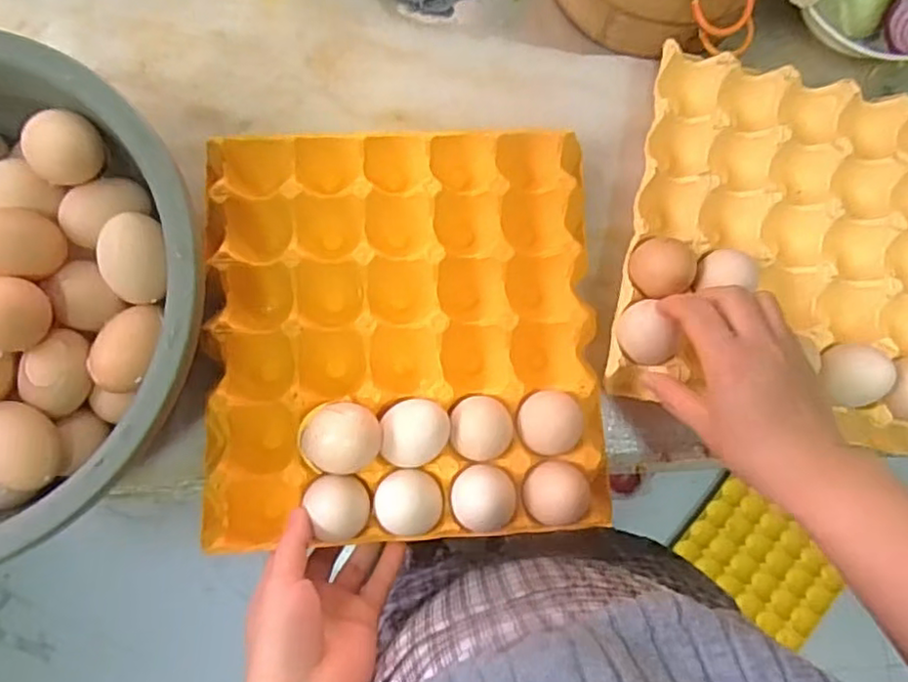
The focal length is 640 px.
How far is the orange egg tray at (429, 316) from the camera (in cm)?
45.6
